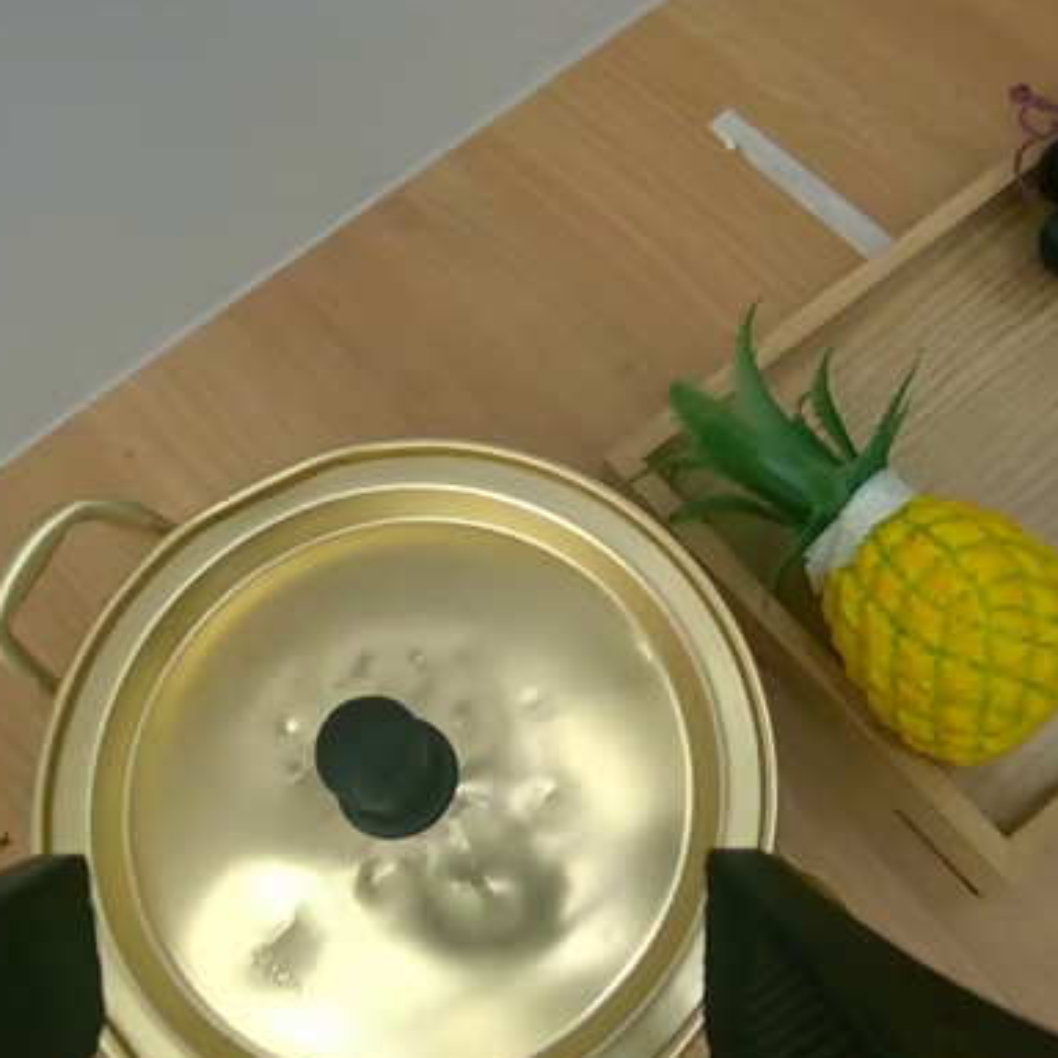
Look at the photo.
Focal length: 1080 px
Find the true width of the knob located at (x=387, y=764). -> Best guess: 3 cm.
